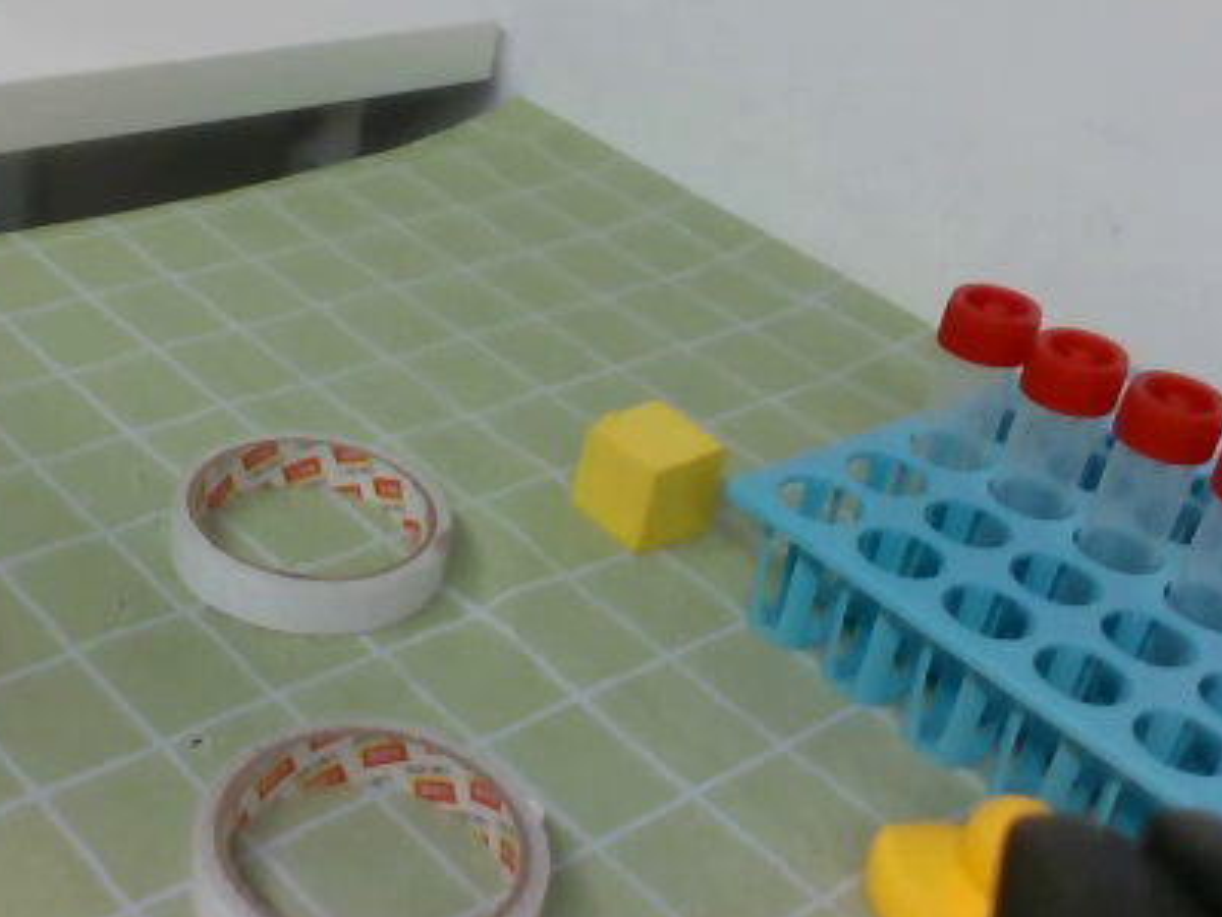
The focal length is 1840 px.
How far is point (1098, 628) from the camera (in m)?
0.536
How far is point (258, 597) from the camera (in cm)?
58.9
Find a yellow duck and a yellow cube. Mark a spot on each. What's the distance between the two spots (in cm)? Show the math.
Yellow duck: pixel (930, 869), depth ≈ 50.0 cm
Yellow cube: pixel (652, 463), depth ≈ 63.8 cm
Difference across the image ≈ 12.0 cm
Depth difference = 63.8 - 50.0 = 13.8 cm
Total distance = sqrt(difference across the image^2 + depth difference^2) = sqrt(12.0^2 + 13.8^2) = 18.3 cm
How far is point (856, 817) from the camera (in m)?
0.545
